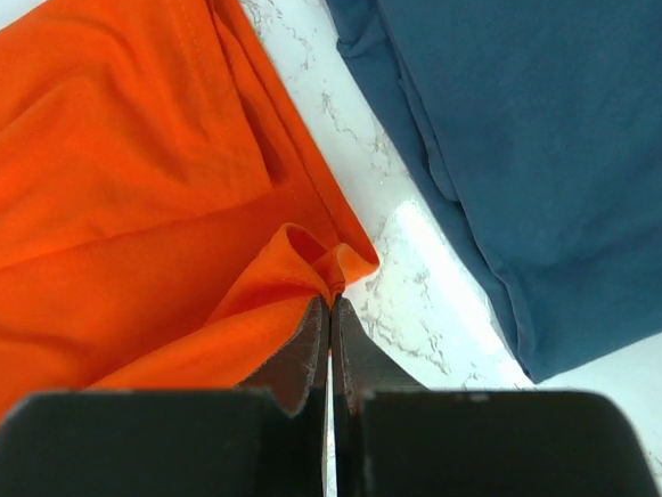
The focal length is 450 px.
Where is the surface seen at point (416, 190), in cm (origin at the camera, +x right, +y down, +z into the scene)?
(4.5, -3.0, 23.2)

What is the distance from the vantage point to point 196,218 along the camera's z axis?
0.778 feet

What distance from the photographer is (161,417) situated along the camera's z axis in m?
0.03

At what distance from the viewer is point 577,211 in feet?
0.69

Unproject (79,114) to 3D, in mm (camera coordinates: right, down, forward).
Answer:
(-130, -69, 230)

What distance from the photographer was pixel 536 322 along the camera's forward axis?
212 millimetres

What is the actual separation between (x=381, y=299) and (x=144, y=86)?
16.6 cm

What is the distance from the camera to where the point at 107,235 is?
9.41 inches

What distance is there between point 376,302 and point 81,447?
215 millimetres

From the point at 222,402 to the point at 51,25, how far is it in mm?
267

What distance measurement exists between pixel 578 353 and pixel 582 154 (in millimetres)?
95

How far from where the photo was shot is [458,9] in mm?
190

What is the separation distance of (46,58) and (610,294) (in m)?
0.30

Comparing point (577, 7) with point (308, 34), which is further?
point (308, 34)

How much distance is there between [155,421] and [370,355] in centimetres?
6.6

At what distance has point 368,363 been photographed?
90mm

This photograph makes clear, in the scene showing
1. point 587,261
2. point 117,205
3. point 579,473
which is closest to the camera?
point 579,473

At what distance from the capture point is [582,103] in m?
0.20

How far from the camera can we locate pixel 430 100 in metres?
0.21

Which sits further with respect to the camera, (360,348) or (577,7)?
(577,7)

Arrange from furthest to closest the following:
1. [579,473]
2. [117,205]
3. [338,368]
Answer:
[117,205], [338,368], [579,473]

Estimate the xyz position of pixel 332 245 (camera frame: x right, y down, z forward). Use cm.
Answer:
(0.1, -0.1, 22.8)

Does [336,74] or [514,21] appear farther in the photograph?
[336,74]
